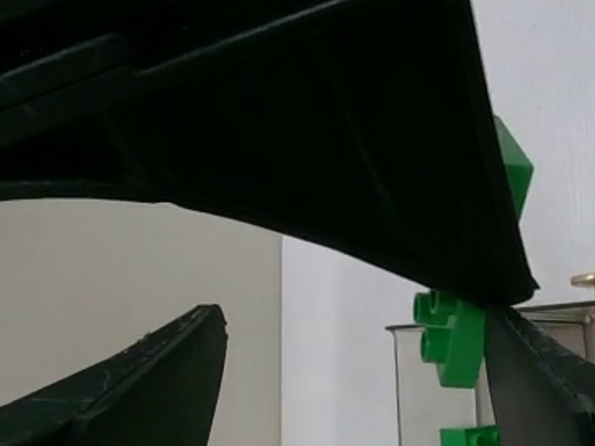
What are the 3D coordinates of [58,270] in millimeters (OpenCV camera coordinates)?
(-164, 33, 463)

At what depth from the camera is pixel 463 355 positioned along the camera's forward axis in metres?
0.151

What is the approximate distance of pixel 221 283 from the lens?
1.726 ft

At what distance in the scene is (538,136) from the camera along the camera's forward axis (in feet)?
1.124

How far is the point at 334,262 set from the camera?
0.495 m

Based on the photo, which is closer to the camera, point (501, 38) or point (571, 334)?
point (571, 334)

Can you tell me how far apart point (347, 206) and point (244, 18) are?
0.132ft

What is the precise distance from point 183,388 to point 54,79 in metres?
0.059

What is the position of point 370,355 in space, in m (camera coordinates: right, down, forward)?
(0.052, 0.093, 0.445)

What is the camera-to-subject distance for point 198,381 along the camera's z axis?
0.134 meters

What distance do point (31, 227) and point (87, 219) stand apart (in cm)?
3.7

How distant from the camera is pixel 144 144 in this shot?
116mm

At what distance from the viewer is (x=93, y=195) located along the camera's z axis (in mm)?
120

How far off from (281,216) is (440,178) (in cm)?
3.2

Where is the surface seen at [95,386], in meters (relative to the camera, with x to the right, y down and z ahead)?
(-0.030, 0.025, 0.100)

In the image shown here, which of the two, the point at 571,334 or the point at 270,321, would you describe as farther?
the point at 270,321

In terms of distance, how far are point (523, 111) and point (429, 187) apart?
0.849 feet

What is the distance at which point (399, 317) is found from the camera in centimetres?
42.3

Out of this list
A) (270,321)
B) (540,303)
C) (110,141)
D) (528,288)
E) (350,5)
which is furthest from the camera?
(270,321)

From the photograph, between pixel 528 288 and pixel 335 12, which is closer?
pixel 335 12

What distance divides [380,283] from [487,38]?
0.579 feet

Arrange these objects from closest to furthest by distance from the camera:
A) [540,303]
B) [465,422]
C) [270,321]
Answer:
1. [540,303]
2. [465,422]
3. [270,321]

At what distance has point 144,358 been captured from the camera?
11.3 centimetres
